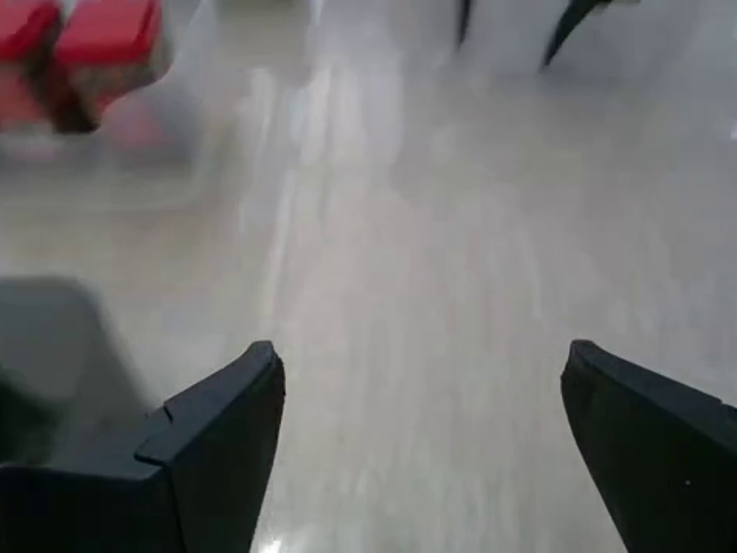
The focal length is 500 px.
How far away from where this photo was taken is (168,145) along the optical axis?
0.335 meters

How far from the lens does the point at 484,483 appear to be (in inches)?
8.02

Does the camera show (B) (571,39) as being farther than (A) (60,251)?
Yes

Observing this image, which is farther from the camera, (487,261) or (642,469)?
(487,261)

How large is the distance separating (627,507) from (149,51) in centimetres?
29.6

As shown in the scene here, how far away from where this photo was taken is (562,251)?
27.3 cm

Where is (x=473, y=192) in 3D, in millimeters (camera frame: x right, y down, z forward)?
(64, -50, 300)

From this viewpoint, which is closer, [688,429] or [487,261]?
[688,429]

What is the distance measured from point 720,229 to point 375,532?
0.249 meters

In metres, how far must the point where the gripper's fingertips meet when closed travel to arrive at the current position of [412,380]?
0.127

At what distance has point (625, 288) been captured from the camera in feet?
0.842

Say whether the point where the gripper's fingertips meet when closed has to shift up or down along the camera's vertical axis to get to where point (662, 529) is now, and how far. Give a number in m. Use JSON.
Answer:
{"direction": "down", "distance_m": 0.018}

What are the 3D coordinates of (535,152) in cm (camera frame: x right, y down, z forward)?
(10.8, -8.0, 31.9)

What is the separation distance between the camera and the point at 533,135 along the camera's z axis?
32.9 cm

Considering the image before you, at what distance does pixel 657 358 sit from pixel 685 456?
0.190m

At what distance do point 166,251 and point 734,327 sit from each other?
0.301 m

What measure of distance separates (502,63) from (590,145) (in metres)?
0.105

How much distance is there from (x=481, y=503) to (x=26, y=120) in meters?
0.325

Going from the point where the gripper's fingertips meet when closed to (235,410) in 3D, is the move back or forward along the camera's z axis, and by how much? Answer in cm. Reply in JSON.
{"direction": "back", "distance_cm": 3.2}

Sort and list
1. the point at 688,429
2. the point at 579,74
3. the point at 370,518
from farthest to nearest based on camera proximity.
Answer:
the point at 579,74
the point at 370,518
the point at 688,429

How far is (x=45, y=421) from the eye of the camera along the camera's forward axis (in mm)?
148

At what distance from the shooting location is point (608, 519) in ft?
0.636

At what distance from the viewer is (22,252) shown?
28.5 cm

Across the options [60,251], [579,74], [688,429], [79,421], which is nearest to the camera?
[688,429]

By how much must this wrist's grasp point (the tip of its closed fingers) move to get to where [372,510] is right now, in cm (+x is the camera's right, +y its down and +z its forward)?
(-1.0, 7.5, 9.0)

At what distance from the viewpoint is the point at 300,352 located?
0.243 m

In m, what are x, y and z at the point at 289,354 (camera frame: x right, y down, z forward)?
(-0.038, 0.038, 0.242)
